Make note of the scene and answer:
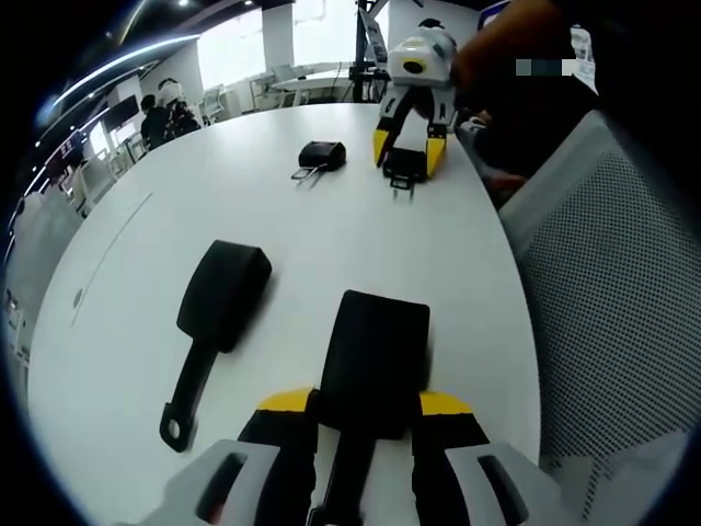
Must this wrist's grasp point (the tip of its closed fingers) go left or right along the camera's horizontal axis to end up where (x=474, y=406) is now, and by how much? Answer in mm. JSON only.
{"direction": "right", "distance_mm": 66}

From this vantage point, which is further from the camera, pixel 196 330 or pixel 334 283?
pixel 334 283

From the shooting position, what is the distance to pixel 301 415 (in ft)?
0.26

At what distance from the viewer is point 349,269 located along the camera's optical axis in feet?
0.57

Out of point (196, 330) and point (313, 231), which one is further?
point (313, 231)

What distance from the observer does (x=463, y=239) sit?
7.64 inches

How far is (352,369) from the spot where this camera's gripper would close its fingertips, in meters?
0.02

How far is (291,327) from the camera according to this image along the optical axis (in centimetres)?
14.7

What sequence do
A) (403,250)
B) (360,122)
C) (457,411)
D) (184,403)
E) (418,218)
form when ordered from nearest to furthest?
(457,411), (184,403), (403,250), (418,218), (360,122)

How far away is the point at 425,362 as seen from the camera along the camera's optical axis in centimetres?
13.4

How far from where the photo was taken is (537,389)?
0.12 metres

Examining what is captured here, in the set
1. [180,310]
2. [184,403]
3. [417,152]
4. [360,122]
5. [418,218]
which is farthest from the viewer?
[360,122]

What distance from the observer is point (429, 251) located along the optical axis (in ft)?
0.61

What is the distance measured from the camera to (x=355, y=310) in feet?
0.38

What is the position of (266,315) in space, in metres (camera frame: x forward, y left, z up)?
(0.152, 0.067, -0.025)

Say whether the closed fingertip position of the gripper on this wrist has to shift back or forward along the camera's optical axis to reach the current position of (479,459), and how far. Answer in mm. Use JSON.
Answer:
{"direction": "back", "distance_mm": 68}

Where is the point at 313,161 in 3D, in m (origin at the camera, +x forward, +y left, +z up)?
(0.252, 0.059, 0.143)

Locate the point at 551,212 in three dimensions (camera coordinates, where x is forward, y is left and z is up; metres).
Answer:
(0.166, -0.188, 0.067)

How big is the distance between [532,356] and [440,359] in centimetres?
7.7

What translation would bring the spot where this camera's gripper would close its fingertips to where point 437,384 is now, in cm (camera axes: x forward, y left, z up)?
(1.0, -4.3, -0.5)

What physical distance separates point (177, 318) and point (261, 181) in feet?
0.65

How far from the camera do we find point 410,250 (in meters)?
0.18

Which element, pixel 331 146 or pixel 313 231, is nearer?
pixel 313 231

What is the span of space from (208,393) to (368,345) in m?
0.12

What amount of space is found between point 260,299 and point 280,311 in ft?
0.07

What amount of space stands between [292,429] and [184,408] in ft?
0.35

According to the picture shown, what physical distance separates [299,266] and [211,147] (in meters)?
0.44
